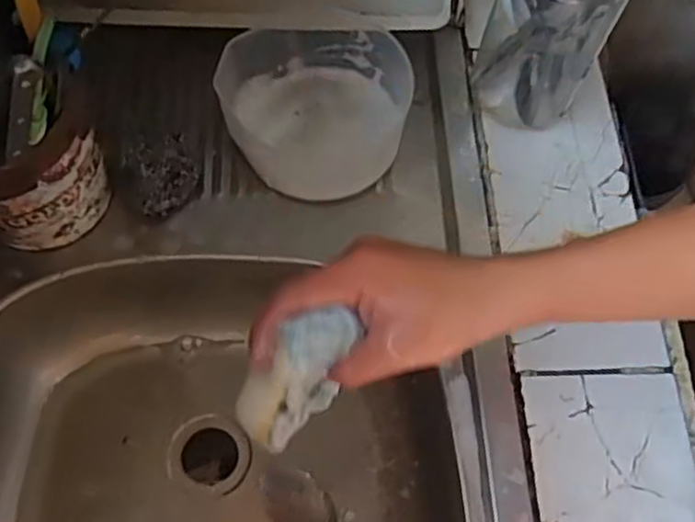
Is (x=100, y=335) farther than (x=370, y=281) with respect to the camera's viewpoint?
Yes

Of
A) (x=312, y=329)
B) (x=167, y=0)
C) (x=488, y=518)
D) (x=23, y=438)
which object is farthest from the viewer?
(x=167, y=0)

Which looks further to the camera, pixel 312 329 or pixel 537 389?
pixel 537 389

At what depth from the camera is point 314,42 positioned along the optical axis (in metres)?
0.612

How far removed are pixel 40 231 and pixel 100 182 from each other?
5.7 centimetres

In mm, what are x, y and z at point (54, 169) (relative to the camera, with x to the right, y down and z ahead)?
(-199, -62, 484)

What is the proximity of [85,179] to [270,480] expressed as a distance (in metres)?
0.258

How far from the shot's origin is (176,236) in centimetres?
56.2

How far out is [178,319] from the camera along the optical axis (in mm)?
609

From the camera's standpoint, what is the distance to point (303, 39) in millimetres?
610

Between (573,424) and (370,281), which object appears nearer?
(370,281)

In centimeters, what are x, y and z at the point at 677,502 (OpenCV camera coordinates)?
(22.7, 16.6, 49.1)

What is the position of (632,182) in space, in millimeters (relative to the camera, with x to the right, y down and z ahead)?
(242, -67, 603)

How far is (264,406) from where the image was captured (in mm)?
366

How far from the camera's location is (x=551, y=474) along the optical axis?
0.496 m

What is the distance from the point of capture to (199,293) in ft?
1.945

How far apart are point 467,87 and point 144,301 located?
0.331 metres

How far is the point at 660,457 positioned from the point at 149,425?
0.407m

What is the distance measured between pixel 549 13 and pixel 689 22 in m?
0.667

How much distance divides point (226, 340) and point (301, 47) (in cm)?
26.7

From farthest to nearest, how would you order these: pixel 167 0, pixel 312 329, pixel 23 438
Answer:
pixel 167 0 → pixel 23 438 → pixel 312 329

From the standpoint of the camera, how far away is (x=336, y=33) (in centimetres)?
60.2

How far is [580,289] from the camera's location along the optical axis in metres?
0.373
